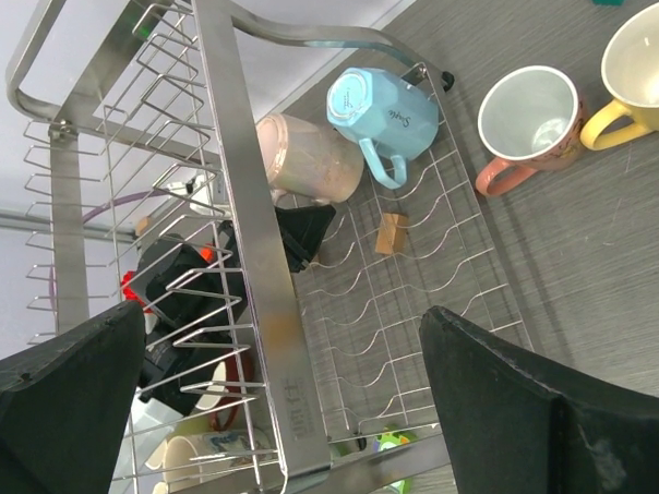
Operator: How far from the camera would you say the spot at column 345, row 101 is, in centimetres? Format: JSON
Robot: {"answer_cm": 48.0}
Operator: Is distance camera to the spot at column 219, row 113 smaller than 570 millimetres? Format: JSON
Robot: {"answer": true}
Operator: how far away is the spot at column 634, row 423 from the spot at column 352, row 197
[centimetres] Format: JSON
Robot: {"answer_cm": 61.1}
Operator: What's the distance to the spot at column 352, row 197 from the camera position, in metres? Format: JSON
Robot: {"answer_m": 0.665}
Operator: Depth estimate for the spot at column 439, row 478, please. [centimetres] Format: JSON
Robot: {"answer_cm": 54.0}
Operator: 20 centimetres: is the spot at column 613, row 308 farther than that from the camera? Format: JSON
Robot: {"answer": true}
